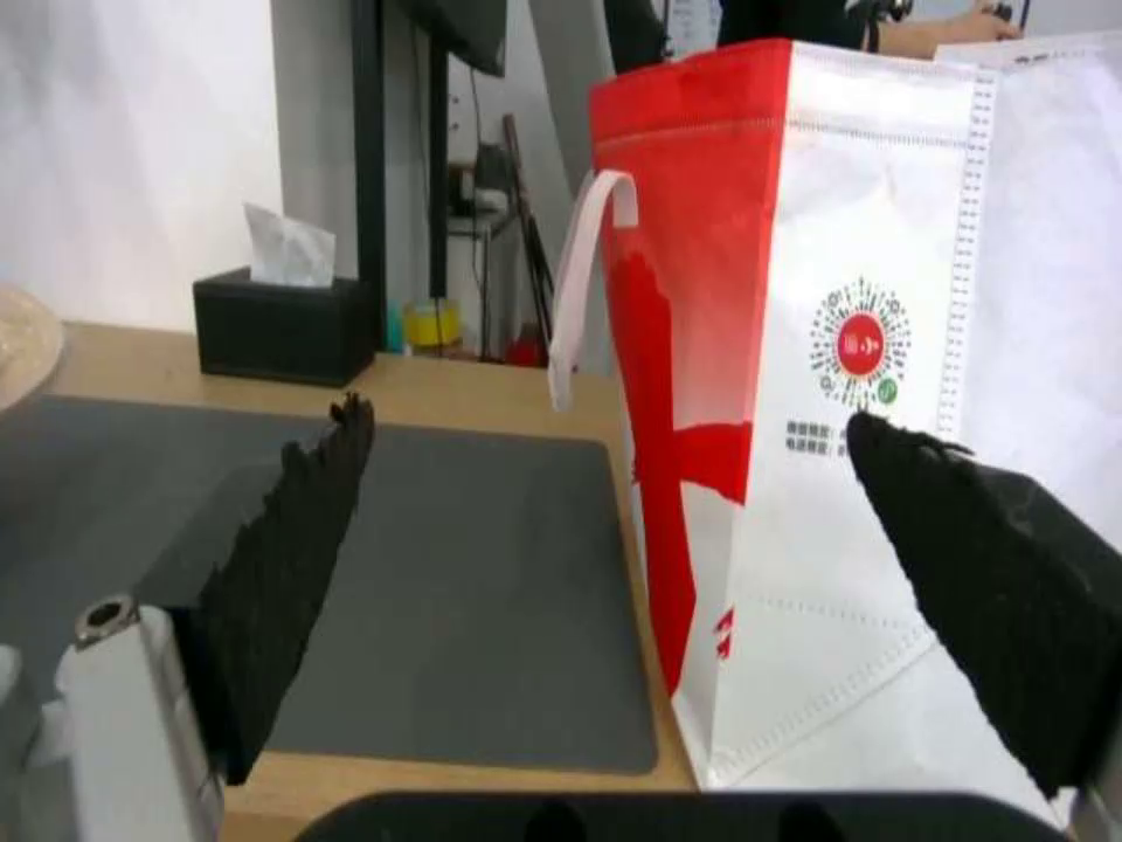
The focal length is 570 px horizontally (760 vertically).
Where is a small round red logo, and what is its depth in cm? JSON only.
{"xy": [863, 335], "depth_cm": 25.9}
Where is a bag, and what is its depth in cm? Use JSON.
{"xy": [792, 185], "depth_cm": 25.3}
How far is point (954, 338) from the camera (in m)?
0.257
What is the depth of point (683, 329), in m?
0.292
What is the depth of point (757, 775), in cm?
30.3
